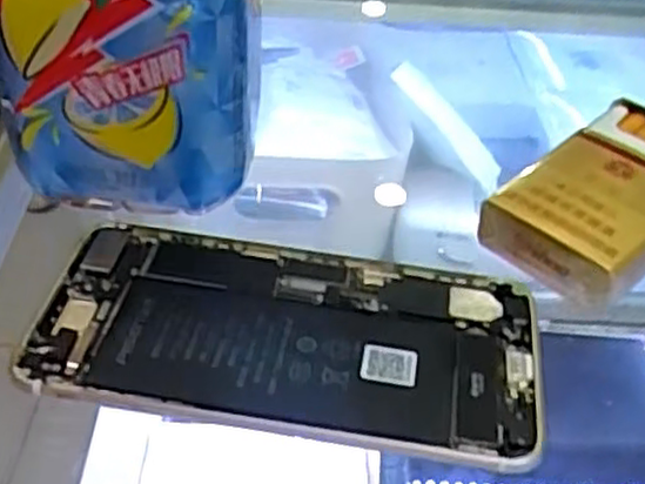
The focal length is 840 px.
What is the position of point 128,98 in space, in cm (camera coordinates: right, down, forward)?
(-6.4, -4.7, 27.8)

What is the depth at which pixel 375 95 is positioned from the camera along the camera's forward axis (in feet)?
2.318

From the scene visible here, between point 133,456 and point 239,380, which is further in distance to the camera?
point 133,456

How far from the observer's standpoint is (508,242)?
11.79 inches

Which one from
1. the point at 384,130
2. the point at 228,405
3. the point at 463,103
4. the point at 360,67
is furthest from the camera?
the point at 463,103

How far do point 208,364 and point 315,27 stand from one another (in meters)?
0.578

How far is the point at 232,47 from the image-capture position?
278 mm

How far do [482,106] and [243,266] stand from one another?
713 millimetres

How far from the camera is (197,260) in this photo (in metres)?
0.294

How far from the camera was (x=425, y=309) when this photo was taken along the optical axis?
28.1cm

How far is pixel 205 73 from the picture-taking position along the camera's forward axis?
0.903 feet

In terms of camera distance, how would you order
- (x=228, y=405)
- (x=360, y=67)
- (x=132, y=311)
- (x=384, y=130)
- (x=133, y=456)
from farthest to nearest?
1. (x=360, y=67)
2. (x=384, y=130)
3. (x=133, y=456)
4. (x=132, y=311)
5. (x=228, y=405)

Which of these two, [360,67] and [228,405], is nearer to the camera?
[228,405]

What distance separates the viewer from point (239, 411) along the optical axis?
0.240 m

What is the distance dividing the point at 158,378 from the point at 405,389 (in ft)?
0.242

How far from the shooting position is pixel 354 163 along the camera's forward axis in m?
0.621

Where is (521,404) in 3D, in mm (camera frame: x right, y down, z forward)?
(60, 49, 252)

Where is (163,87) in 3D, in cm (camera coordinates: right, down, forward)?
(-5.1, -5.0, 27.4)

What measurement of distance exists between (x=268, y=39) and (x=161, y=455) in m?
0.410

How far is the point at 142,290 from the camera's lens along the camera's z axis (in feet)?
0.920

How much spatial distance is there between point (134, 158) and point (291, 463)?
295 millimetres

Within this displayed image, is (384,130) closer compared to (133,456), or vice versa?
(133,456)

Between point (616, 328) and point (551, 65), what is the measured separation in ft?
1.856
